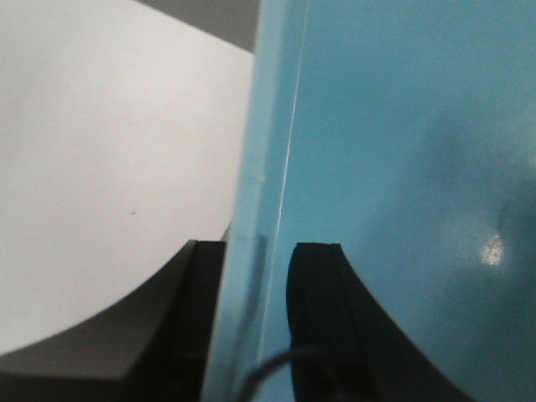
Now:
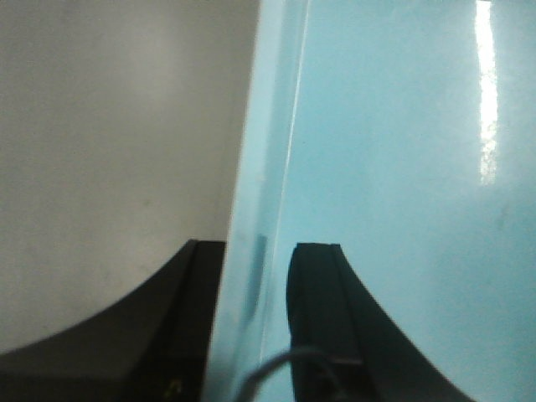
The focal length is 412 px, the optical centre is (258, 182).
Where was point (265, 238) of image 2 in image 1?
[264, 238]
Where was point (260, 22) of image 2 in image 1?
[259, 21]
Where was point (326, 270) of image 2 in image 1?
on the gripper
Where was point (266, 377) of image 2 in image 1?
[266, 377]
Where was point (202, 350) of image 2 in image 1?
on the gripper
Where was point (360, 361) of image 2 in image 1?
on the gripper
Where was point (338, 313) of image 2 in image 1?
on the gripper
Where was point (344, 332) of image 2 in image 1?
on the gripper
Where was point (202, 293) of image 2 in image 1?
on the gripper
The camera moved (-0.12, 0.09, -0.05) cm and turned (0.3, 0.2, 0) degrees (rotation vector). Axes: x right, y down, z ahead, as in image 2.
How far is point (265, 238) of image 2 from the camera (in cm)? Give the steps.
In image 1: (264, 238)
Lens distortion: small
Corrected for the turn = (264, 238) rotated by (-0.3, -0.2, 0) degrees = (263, 240)
Parallax in x = 263 - 265 = -2 px, too small to triangulate
Depth ≈ 20.7 cm
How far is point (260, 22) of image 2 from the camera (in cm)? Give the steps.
In image 1: (259, 21)
Lens distortion: small
Corrected for the turn = (259, 21) rotated by (-0.3, -0.2, 0) degrees = (258, 23)
Parallax in x = 258 - 260 = -2 px, too small to triangulate
Depth ≈ 18.9 cm
